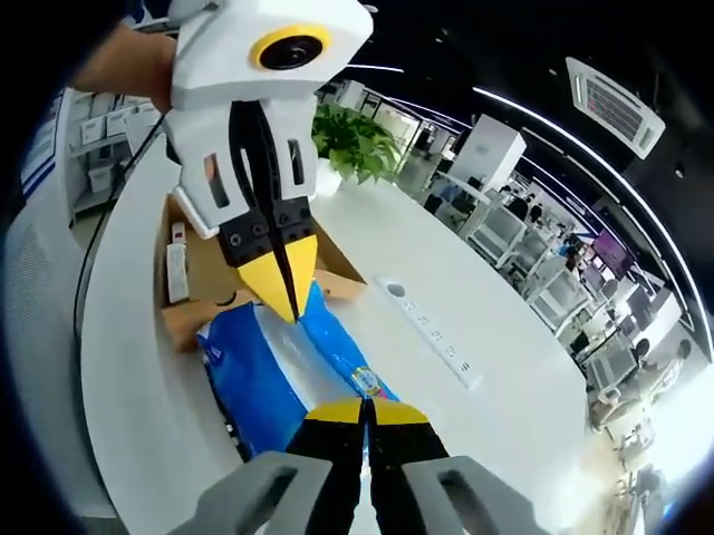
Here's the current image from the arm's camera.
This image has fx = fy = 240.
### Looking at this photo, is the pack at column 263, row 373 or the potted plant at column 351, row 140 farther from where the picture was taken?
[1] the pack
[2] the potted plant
[2] the potted plant

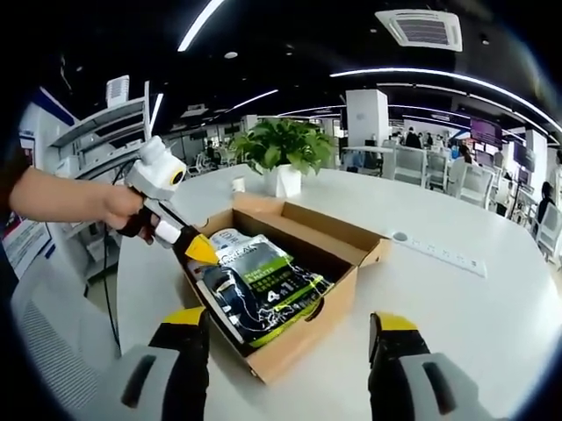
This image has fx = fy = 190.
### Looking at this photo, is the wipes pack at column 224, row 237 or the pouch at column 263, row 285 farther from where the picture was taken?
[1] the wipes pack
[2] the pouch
[1] the wipes pack

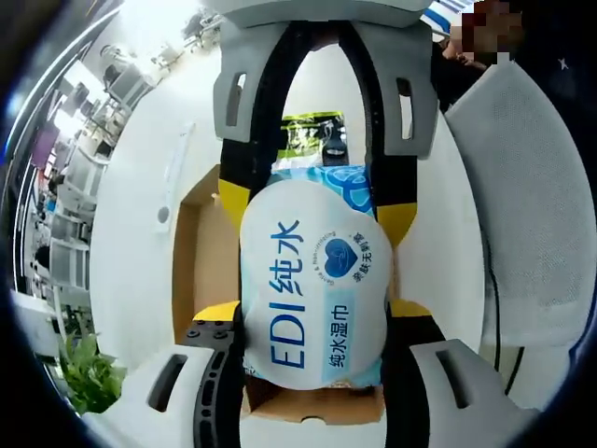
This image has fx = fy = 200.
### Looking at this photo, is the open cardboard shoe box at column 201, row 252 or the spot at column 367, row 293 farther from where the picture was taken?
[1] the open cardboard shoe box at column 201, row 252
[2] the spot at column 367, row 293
[1] the open cardboard shoe box at column 201, row 252

